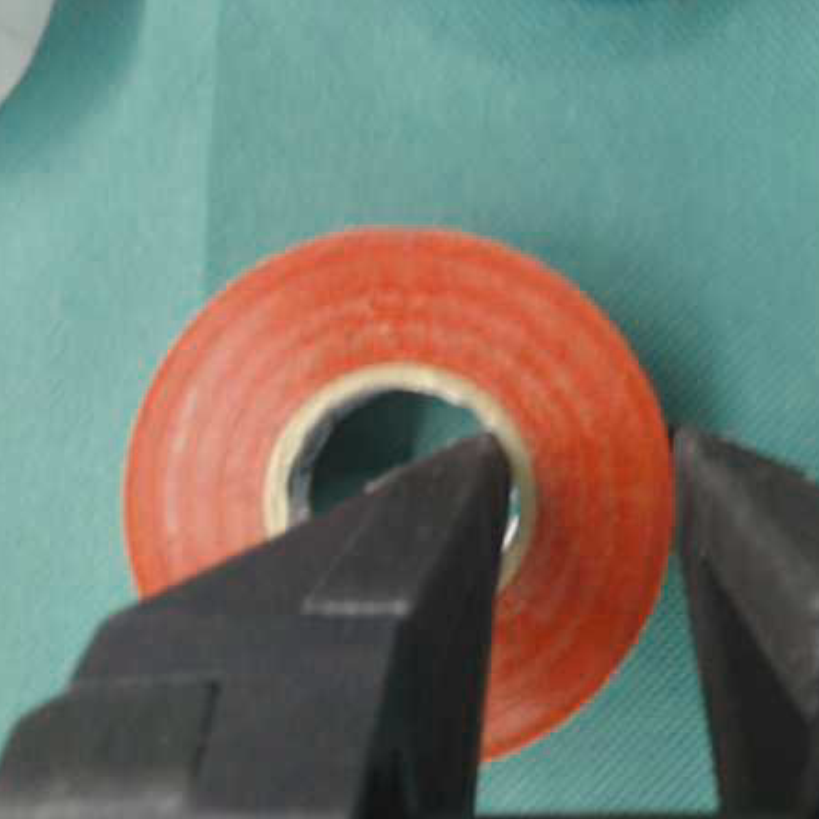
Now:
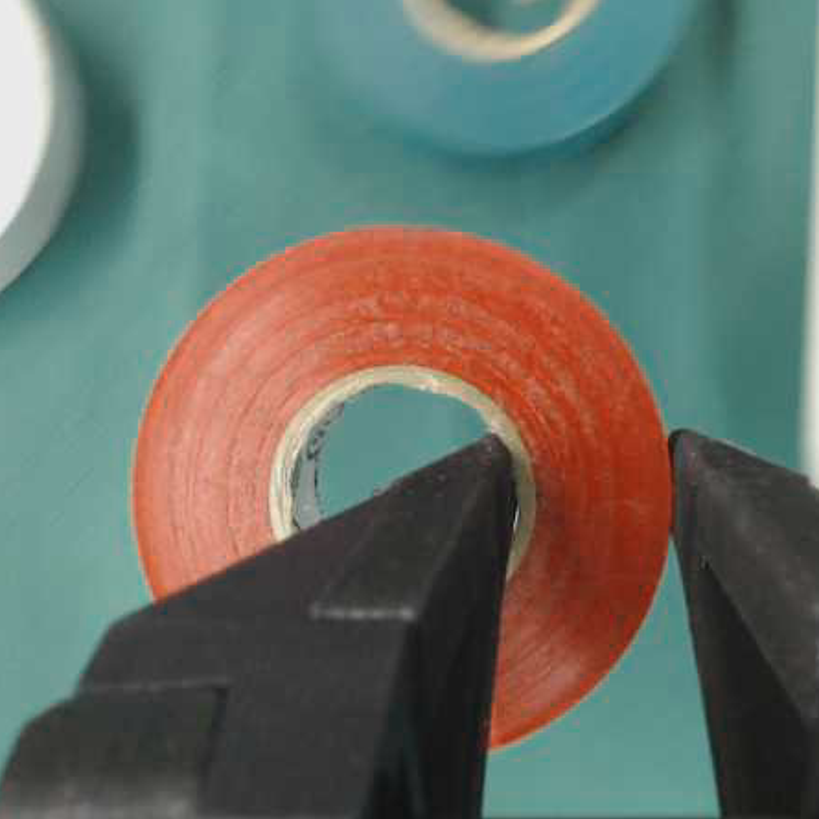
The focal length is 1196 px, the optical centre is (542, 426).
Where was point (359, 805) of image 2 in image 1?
on the gripper
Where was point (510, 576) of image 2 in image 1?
moved
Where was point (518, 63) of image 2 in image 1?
out of view
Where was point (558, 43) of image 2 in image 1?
out of view
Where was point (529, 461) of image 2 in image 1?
moved
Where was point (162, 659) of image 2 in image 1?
on the gripper
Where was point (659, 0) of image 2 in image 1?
out of view
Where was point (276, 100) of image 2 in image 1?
out of view
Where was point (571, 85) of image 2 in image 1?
out of view
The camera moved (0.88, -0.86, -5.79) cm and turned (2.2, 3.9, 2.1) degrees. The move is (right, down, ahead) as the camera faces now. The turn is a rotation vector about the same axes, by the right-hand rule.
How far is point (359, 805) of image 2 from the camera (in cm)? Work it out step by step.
In image 1: it moves with the camera, so can't triangulate
Depth ≈ 7.4 cm
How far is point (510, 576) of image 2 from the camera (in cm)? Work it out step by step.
In image 1: it moved, so can't triangulate
Depth ≈ 15.7 cm
